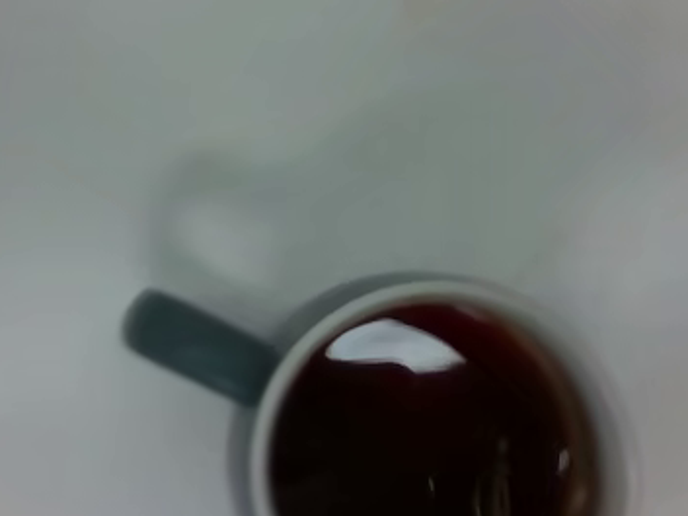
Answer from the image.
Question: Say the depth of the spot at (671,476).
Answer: Depth: 13.3 in.

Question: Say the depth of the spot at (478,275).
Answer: Depth: 13.4 in.

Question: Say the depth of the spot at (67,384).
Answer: Depth: 12.9 in.

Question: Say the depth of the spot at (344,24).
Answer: Depth: 13.6 in.

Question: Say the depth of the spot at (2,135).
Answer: Depth: 13.2 in.

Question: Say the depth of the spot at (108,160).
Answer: Depth: 13.2 in.

